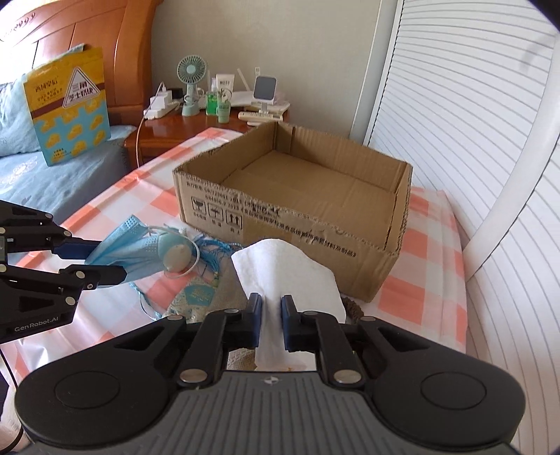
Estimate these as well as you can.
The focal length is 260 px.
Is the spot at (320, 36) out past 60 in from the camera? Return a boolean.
false
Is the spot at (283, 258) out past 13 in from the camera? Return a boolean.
false
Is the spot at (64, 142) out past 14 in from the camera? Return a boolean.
true
